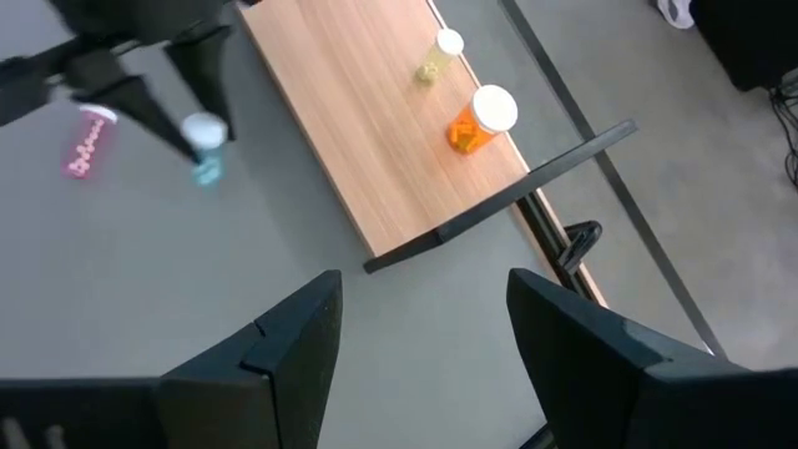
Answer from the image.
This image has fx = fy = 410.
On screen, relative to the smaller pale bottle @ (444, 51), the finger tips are lower.
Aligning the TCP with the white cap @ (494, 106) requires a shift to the right.
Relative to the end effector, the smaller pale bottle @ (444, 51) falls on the right.
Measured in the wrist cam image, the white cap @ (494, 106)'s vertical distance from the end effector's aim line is 0.025 m up.
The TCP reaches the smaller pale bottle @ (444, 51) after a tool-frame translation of 0.033 m right, 0.071 m up and 0.306 m forward.
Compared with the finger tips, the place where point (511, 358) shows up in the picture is lower.
